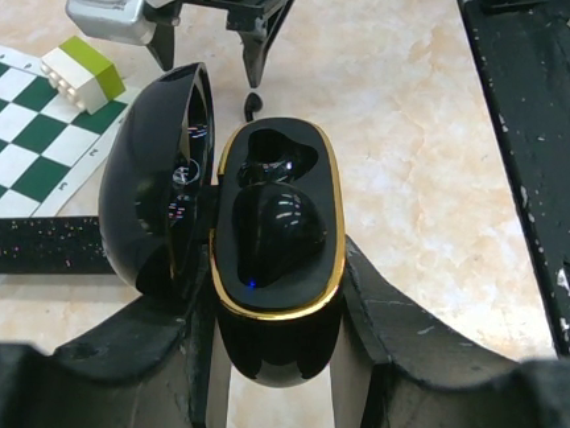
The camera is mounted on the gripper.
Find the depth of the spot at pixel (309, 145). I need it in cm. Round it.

The depth is 11 cm.

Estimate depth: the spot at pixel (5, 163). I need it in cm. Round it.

Somewhere near 47 cm.

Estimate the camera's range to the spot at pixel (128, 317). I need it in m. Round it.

Around 0.09 m.

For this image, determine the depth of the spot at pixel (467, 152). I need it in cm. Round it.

That's 41 cm.

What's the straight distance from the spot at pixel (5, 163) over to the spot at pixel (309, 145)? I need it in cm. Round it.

That's roughly 43 cm.

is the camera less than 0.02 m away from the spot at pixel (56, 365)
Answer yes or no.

No.

